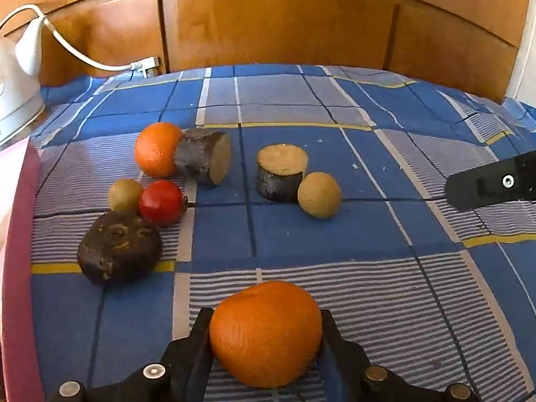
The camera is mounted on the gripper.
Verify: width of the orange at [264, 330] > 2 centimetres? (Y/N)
Y
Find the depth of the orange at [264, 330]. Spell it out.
nine centimetres
